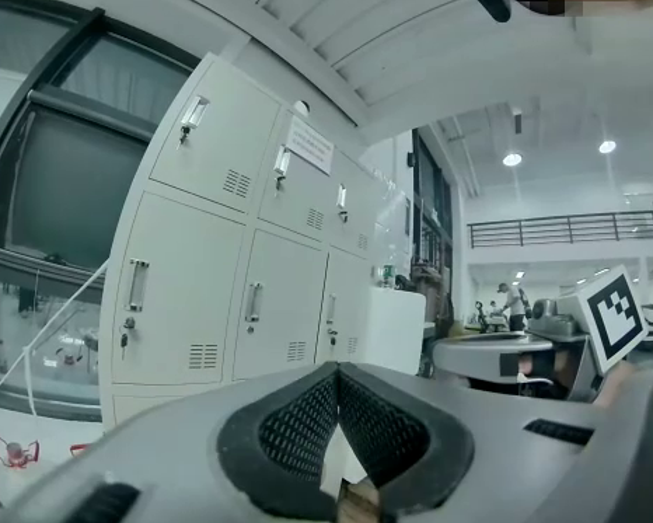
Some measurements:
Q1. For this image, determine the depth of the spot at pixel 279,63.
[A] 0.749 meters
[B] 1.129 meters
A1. B

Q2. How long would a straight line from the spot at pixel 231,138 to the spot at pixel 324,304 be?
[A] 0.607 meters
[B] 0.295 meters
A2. A

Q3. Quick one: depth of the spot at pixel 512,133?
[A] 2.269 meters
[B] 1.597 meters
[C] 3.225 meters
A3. C

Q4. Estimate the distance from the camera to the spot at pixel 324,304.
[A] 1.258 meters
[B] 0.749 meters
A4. B

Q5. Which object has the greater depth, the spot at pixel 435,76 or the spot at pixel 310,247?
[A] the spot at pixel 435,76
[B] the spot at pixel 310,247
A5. A

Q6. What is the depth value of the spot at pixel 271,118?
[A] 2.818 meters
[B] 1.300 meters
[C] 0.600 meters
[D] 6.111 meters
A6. C

